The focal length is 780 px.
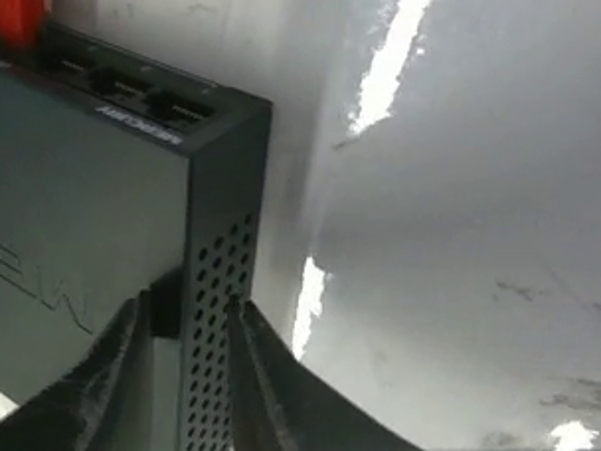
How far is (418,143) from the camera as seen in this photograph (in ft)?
0.429

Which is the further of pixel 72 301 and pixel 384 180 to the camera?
pixel 72 301

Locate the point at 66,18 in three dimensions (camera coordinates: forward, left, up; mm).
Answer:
(160, 50, 44)

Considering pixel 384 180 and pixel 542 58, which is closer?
pixel 542 58

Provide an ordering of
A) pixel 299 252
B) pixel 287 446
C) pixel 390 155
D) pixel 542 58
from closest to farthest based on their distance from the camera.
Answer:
1. pixel 287 446
2. pixel 542 58
3. pixel 390 155
4. pixel 299 252

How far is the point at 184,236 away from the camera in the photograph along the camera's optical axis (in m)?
0.134

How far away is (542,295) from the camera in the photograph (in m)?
0.132

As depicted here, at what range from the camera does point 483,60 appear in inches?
4.68

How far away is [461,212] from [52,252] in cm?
8.2

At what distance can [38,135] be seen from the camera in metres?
0.143

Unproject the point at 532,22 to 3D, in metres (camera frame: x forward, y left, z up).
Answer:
(0.113, -0.032, 0.029)

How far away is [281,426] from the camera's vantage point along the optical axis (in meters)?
0.087

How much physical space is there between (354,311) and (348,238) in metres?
0.016

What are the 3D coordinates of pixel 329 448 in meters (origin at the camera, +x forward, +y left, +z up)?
(0.081, -0.003, -0.023)

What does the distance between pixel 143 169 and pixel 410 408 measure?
7.3 cm

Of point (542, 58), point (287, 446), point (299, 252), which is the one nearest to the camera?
point (287, 446)

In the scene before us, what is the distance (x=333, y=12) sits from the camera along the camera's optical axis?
0.128 m

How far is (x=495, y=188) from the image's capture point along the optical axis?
128 millimetres

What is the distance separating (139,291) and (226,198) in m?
0.026

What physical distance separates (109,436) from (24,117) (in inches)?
3.12

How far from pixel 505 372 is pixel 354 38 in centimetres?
6.5

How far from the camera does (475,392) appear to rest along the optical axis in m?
0.149

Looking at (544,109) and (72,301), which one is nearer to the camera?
(544,109)
